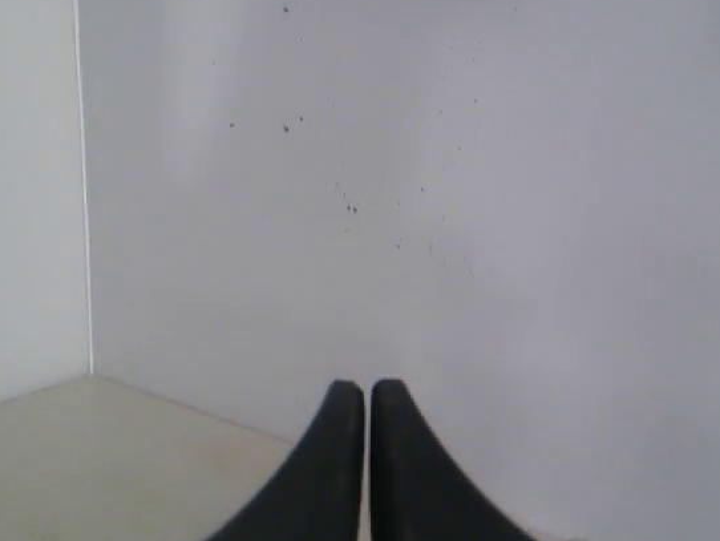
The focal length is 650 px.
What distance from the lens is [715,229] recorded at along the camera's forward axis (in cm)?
54.8

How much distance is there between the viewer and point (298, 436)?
832 mm

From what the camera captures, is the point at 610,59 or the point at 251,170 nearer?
the point at 610,59

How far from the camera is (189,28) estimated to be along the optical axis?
798mm

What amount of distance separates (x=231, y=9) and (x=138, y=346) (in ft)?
1.593

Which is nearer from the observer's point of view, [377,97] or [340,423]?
[340,423]

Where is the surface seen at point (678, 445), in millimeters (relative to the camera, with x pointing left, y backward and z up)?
(-289, -597, -159)

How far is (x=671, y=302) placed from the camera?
0.576 m

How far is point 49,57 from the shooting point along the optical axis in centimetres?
87.7

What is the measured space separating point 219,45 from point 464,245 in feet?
1.251

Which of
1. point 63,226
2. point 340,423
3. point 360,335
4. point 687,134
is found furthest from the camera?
point 63,226

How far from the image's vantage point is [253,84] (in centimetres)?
76.4

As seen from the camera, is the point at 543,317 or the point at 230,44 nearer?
the point at 543,317

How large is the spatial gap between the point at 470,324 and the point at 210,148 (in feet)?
1.284

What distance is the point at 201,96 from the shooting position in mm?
809

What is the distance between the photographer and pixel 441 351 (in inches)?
27.68

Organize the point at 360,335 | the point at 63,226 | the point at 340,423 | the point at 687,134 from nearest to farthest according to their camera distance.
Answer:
the point at 340,423 → the point at 687,134 → the point at 360,335 → the point at 63,226

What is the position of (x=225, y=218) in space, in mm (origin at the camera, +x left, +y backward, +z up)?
(169, -826, 65)

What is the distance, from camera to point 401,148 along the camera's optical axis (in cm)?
68.2

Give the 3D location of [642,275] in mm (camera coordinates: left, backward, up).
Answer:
(-253, -584, -5)

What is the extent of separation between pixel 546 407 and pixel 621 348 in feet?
0.320

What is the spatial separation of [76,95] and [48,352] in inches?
14.39

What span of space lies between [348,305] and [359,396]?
2.111 feet
